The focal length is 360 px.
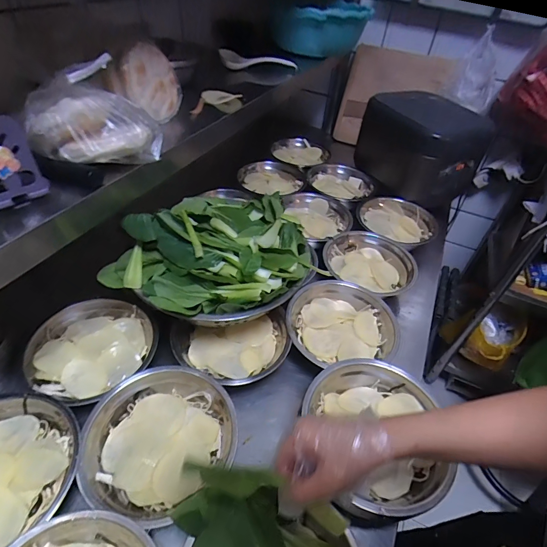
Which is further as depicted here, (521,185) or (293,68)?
(521,185)

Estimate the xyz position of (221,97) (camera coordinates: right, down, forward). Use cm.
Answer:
(-9.8, -33.3, 67.4)

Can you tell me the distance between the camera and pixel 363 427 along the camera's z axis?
1.136ft

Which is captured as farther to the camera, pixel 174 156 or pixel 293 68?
pixel 293 68

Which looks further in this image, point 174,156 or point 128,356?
point 174,156

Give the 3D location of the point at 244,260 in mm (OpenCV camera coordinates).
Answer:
(-42, -18, 517)

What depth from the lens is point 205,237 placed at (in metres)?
0.53

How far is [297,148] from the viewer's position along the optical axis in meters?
1.12

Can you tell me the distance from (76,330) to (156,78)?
0.42m

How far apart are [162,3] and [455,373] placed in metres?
1.52

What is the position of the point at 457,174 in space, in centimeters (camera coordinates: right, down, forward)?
(46.1, -24.9, 89.1)

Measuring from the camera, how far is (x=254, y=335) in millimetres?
603

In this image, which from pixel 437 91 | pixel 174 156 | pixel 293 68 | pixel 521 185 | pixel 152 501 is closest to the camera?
pixel 152 501

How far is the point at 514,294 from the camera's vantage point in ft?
3.49

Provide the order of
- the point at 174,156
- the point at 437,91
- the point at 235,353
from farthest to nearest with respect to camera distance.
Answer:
the point at 437,91 → the point at 174,156 → the point at 235,353

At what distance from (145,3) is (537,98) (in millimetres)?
1004

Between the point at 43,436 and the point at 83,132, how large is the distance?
0.39 meters

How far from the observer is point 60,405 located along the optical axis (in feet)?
1.54

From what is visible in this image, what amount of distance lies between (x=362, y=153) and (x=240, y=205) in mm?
761

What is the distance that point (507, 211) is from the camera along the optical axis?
1227 mm

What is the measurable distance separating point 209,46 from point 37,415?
0.84 metres

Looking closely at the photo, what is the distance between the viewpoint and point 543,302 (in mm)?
1058

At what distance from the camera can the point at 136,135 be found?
1.470 ft
